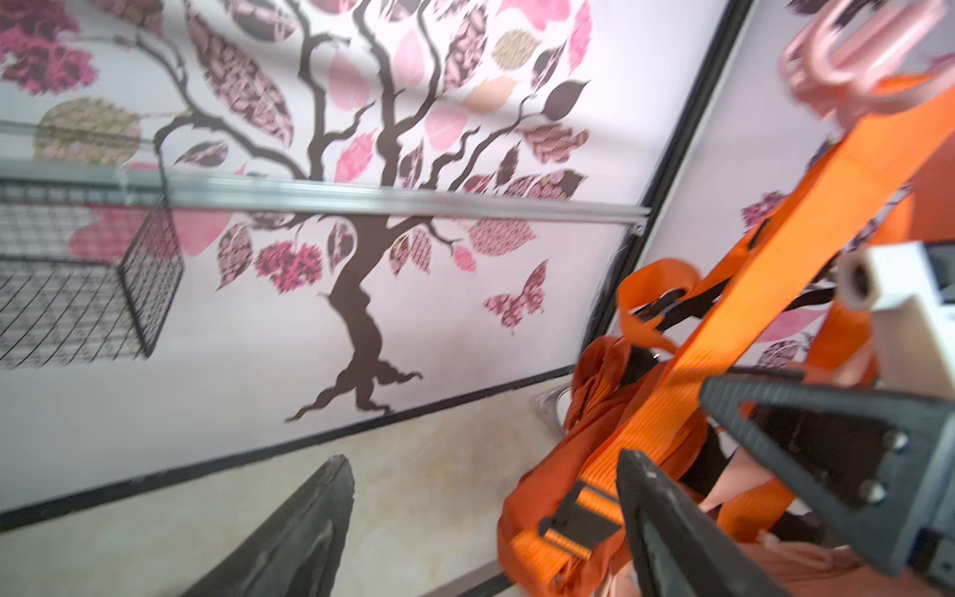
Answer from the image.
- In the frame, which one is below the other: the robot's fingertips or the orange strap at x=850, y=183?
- In the frame, the robot's fingertips are below the orange strap at x=850, y=183.
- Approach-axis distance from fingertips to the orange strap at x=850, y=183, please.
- About 4 in.
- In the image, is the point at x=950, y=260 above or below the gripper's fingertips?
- The point at x=950, y=260 appears above the gripper's fingertips in the image.
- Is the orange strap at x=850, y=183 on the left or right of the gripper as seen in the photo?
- Right, I think.
